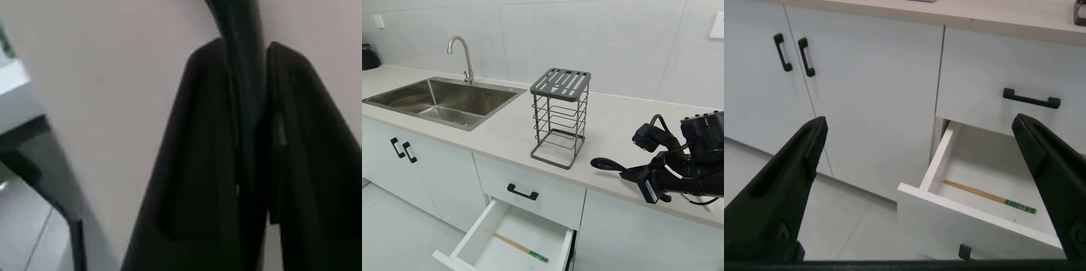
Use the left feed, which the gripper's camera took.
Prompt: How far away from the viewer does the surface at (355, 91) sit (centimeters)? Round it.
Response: 17

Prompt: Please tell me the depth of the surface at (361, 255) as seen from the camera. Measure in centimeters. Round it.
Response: 8

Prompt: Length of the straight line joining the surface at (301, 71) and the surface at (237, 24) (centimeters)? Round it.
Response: 2

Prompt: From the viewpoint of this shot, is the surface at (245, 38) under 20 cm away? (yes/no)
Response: yes

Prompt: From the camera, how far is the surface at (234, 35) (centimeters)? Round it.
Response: 10

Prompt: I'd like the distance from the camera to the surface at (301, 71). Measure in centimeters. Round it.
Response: 11

